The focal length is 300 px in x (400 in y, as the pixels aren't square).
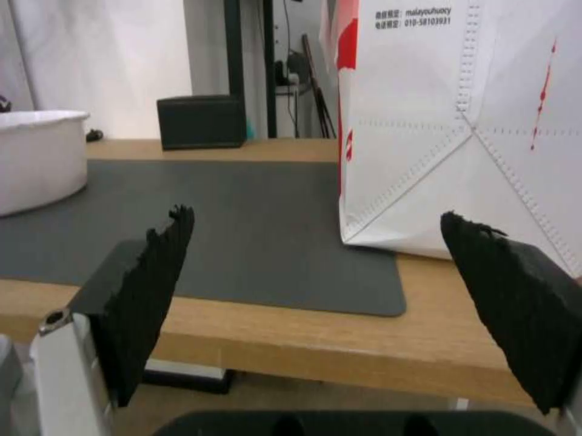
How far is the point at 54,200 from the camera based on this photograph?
17.56 inches

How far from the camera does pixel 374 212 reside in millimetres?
290

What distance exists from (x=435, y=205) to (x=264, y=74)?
56.44 inches

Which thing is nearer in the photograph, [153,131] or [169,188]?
[169,188]

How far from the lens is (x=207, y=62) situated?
94.0 centimetres

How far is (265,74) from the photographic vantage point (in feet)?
4.792

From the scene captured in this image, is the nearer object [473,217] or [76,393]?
[76,393]

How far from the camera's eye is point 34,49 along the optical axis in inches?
35.85

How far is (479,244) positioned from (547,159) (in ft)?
0.643

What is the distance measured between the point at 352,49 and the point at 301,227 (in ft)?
0.545

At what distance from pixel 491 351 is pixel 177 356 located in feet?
0.793

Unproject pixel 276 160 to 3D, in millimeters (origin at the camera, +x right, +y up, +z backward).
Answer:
(-31, 92, -636)

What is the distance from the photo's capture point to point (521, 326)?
0.279 feet

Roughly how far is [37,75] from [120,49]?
12.15 inches

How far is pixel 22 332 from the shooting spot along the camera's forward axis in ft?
0.856

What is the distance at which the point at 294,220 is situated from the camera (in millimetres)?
386

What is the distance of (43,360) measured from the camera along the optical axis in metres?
0.062

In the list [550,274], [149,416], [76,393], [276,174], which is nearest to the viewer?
[76,393]

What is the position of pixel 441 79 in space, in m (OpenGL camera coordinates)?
(0.125, 0.085, -0.243)

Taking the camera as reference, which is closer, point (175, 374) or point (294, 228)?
point (294, 228)

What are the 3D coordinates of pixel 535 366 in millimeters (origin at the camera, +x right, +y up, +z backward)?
(68, -31, -81)

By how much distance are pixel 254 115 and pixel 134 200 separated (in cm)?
100.1

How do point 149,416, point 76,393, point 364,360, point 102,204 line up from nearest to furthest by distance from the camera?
point 76,393 → point 364,360 → point 102,204 → point 149,416
